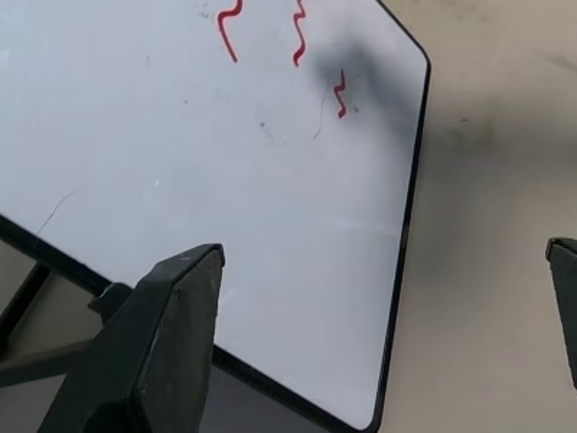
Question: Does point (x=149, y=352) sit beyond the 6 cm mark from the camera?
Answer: yes

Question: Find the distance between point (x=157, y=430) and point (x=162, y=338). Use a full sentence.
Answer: The estimated distance from point (x=162, y=338) to point (x=157, y=430) is 1.4 cm.

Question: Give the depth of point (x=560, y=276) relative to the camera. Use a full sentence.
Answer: The estimated depth of point (x=560, y=276) from the camera is 11.3 cm.

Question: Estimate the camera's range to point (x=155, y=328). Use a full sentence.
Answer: Looking through the camera, point (x=155, y=328) is about 9.0 cm away.

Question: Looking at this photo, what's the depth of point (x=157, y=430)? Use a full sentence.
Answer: In this image, the depth of point (x=157, y=430) is roughly 8.3 cm.

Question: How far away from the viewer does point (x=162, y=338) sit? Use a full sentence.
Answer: The camera depth at point (x=162, y=338) is 9.0 cm.

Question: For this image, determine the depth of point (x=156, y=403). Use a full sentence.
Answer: Point (x=156, y=403) is at a depth of 8.5 cm.

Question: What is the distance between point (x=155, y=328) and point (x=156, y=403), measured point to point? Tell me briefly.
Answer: Straight-line distance, point (x=155, y=328) to point (x=156, y=403): 1.1 cm.

